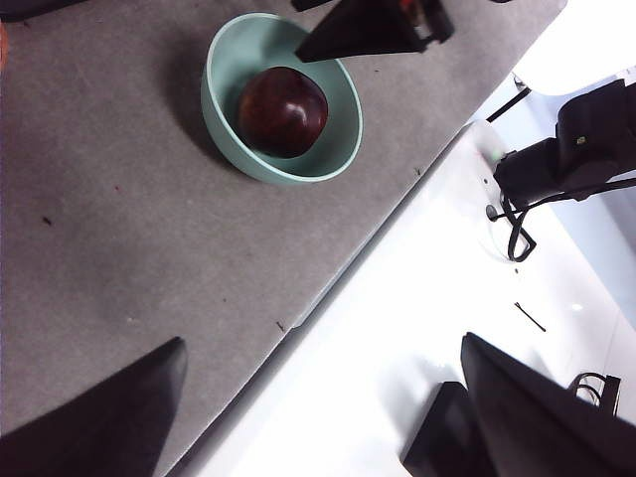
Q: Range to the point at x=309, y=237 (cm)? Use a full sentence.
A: Relative to the camera, the point at x=309, y=237 sits at a depth of 35 centimeters.
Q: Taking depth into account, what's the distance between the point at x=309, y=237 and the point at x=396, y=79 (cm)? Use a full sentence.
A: The point at x=309, y=237 and the point at x=396, y=79 sit about 21 centimeters from each other.
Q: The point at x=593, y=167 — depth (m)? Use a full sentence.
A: Along the camera's viewing axis, the point at x=593, y=167 is 0.42 meters out.
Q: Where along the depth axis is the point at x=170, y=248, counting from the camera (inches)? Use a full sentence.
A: From the viewpoint of this photo, the point at x=170, y=248 is 11 inches away.
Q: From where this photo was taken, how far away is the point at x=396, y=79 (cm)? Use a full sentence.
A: From the viewpoint of this photo, the point at x=396, y=79 is 46 centimeters away.
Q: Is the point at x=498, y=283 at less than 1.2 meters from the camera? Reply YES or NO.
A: YES
